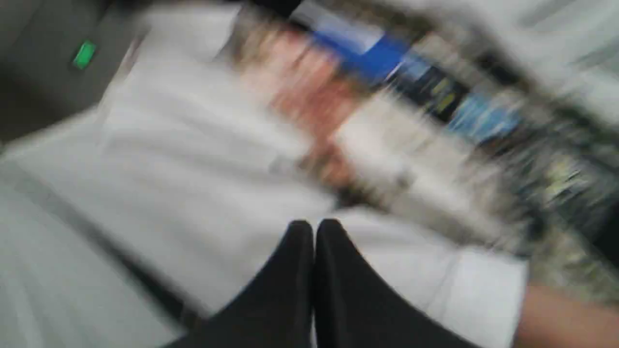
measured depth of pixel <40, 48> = 3.302 m
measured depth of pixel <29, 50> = 3.291 m
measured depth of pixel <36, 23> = 3.331 m
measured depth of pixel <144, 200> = 0.866 m
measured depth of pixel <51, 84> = 3.222 m
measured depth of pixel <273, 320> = 0.069 m
